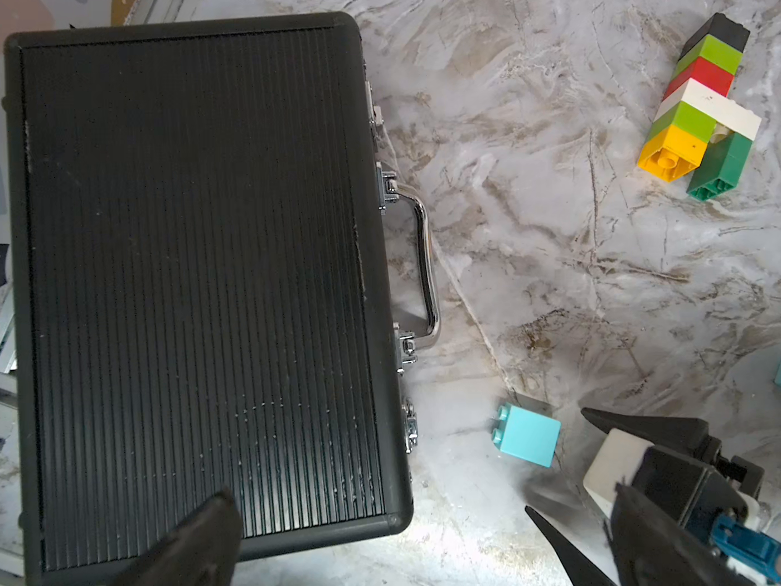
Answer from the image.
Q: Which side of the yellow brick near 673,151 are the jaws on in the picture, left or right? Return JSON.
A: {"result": "left"}
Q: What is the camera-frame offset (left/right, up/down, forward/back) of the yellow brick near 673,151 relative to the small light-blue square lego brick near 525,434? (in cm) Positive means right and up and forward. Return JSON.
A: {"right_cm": 11.5, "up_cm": 19.5, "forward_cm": 1.3}
